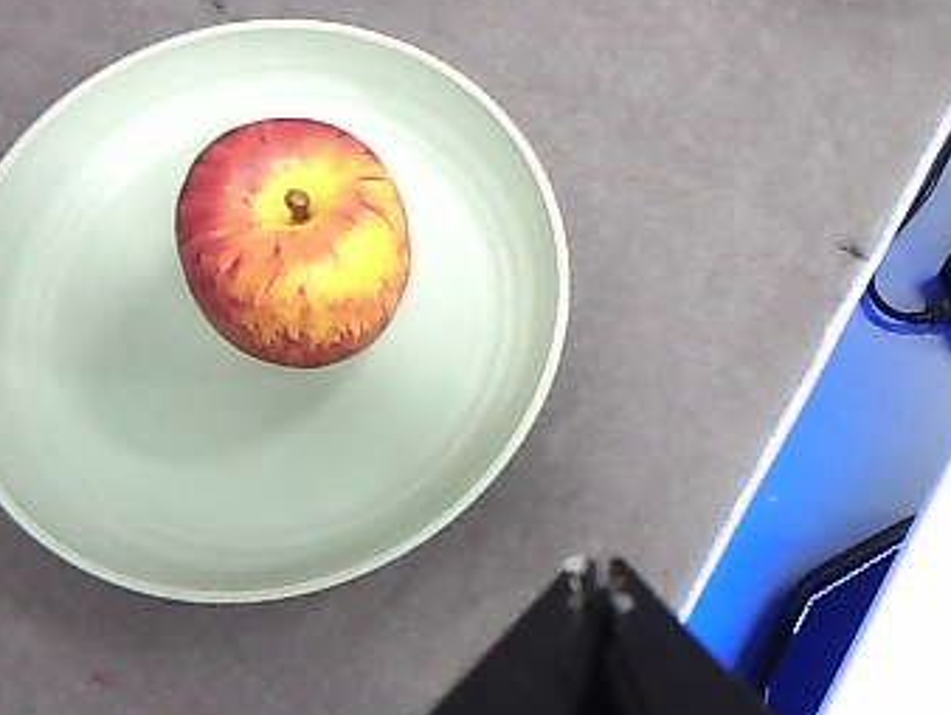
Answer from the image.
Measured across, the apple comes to 6.8 centimetres.
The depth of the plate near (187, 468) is 41.4 centimetres.
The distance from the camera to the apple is 37.0 centimetres.
